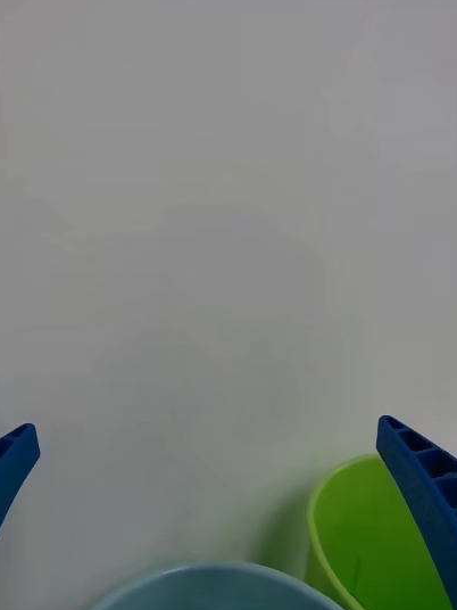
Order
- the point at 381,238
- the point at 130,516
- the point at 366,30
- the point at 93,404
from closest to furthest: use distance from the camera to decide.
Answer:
the point at 93,404, the point at 130,516, the point at 366,30, the point at 381,238

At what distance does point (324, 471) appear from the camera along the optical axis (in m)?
0.339

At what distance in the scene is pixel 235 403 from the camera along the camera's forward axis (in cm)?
26.3

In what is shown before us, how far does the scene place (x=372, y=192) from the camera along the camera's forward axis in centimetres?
29.7

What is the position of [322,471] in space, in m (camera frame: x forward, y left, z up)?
(0.338, -0.071, -0.126)

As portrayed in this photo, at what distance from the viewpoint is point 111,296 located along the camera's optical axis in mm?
199

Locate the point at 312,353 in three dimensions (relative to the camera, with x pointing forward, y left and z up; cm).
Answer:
(29.6, -5.5, -3.2)

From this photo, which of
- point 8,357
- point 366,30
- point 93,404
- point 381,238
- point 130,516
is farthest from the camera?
point 381,238

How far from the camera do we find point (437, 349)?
41.4 centimetres

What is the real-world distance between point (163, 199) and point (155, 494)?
0.157 meters

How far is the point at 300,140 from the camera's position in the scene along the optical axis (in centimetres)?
25.5

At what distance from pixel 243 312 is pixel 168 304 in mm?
48

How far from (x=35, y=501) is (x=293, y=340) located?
0.545 feet

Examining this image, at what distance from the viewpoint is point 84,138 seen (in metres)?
0.184

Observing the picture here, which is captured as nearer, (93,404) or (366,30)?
(93,404)

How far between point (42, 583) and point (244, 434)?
0.132m

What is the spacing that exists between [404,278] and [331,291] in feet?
0.278

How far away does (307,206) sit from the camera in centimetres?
26.4

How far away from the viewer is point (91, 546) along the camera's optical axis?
0.225 m

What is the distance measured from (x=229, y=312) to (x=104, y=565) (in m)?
0.150

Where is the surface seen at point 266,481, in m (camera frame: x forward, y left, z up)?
(0.303, -0.026, -0.120)

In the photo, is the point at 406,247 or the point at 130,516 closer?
the point at 130,516

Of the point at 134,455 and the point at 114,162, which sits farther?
the point at 134,455
